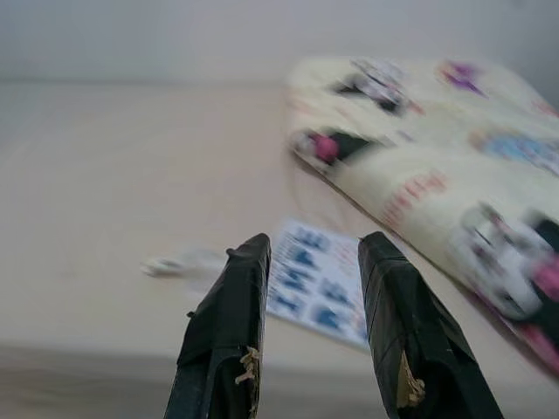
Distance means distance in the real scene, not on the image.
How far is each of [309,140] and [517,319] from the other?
1.390 feet

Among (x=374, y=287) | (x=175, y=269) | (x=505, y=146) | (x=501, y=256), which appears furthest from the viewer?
(x=505, y=146)

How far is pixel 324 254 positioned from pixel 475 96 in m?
0.633

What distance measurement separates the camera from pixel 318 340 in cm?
44.7

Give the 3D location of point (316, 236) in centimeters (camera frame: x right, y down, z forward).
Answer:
(5.4, 4.6, 54.0)

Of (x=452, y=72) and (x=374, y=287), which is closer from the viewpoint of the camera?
(x=374, y=287)

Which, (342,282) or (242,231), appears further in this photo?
(242,231)

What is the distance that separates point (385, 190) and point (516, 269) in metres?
0.214

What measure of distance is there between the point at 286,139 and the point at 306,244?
0.363m

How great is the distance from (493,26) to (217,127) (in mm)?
760

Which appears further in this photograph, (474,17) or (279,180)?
(474,17)

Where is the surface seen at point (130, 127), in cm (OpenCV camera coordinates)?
(-39.0, -20.2, 91.3)

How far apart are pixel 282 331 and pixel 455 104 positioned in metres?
0.693

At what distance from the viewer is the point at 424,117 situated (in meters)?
0.794

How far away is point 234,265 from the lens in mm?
83

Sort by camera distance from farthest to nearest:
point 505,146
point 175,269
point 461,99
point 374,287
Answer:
point 461,99, point 505,146, point 175,269, point 374,287

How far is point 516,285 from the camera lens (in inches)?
15.42

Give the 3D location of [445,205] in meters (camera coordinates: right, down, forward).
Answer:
(0.226, -0.001, 0.490)

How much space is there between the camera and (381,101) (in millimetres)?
849

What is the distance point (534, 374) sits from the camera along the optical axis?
40.2cm

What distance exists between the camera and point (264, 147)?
2.638 ft

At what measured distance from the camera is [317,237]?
21.17 inches

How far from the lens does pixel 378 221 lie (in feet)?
1.969
